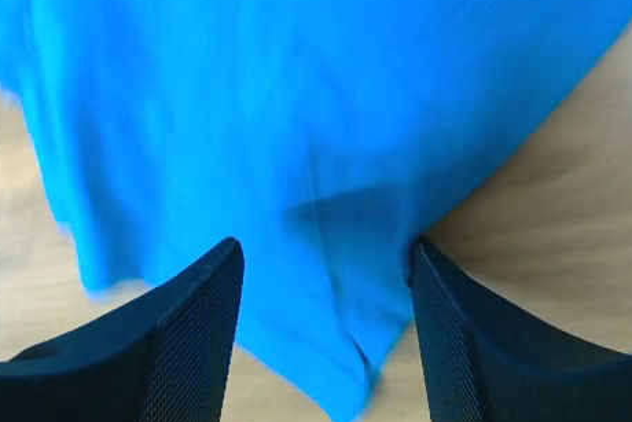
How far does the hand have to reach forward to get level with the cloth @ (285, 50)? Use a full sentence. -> Depth-wise, along the approach, the cloth @ (285, 50) lies in front of the fingers by 3.4 centimetres.
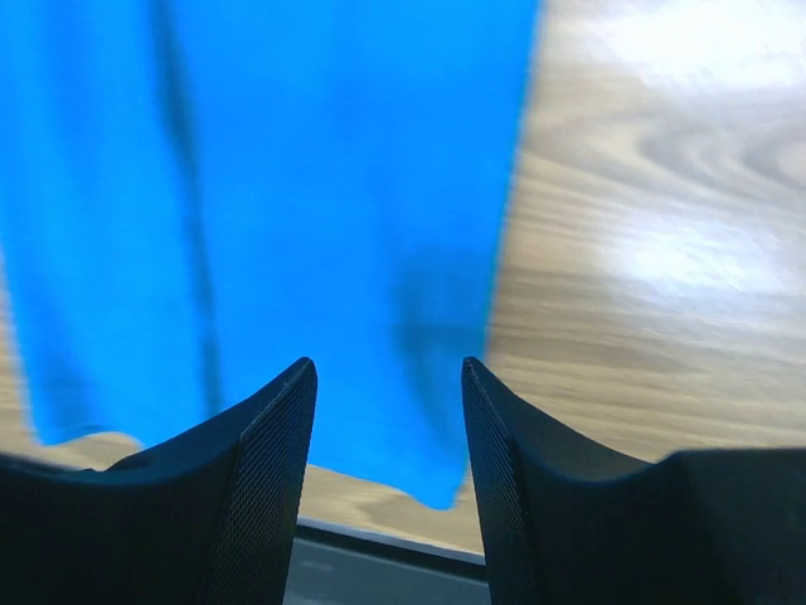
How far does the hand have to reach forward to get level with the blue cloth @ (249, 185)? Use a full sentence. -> Depth-wise, along the approach, the blue cloth @ (249, 185) lies in front of the fingers by 6.7 centimetres.
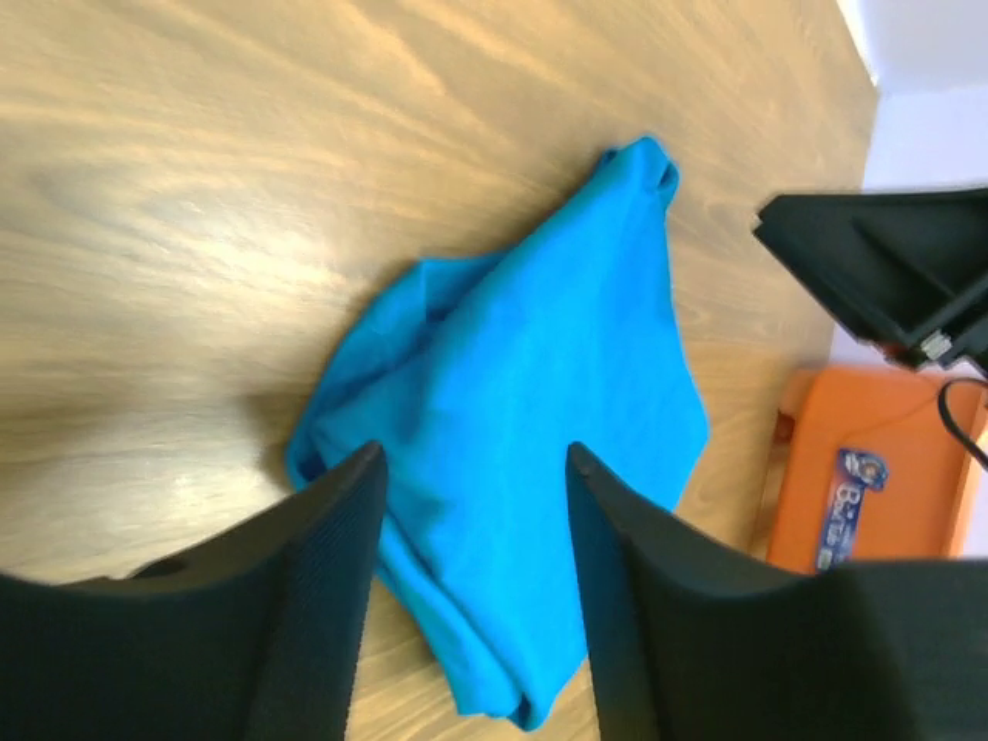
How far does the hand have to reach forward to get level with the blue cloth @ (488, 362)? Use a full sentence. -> Depth-wise, along the approach, the blue cloth @ (488, 362) lies in front of the fingers by 5.4 centimetres.
